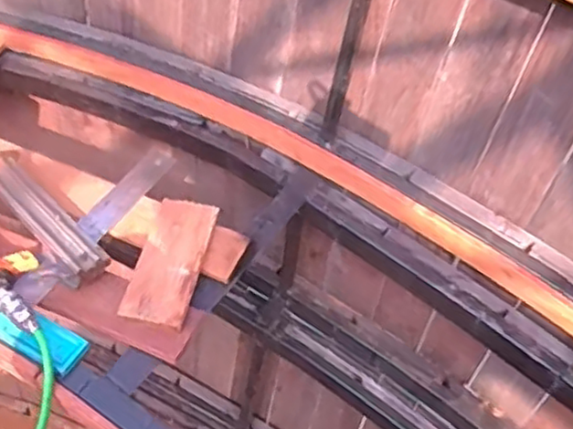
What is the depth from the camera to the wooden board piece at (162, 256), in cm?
72.4
